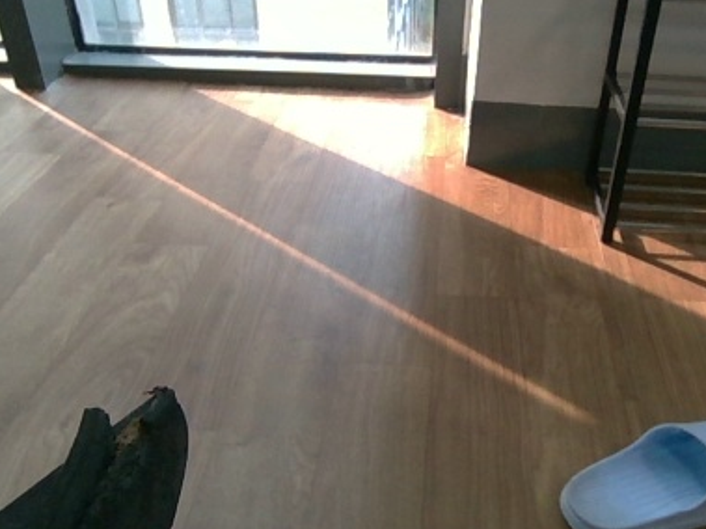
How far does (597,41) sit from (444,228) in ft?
1.306

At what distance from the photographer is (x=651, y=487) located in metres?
0.651

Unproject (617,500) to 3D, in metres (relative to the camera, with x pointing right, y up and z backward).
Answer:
(0.236, -0.210, -0.643)

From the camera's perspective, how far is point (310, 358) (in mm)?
836

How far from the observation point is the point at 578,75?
46.10 inches

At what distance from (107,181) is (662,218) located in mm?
861

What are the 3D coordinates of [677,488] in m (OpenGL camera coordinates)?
(0.293, -0.203, -0.647)

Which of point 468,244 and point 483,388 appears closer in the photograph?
point 483,388

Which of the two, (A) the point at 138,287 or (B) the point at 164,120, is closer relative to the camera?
(A) the point at 138,287

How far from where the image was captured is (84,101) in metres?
1.503

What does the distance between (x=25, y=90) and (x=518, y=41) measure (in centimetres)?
101.2

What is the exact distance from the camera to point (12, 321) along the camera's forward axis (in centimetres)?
91.2

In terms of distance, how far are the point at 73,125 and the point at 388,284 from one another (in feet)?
2.500

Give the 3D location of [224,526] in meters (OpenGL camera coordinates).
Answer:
(-0.112, -0.231, -0.669)

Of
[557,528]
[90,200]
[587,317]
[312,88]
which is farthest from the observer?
[312,88]

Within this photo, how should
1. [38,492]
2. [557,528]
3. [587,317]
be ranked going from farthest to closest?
[587,317], [557,528], [38,492]

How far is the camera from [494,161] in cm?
126.1

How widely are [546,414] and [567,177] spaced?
1.828 ft

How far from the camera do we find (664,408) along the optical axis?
0.749 metres

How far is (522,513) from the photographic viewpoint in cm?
66.7

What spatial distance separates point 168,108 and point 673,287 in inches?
38.94

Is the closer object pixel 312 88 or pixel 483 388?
pixel 483 388

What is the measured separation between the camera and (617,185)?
1.028 metres
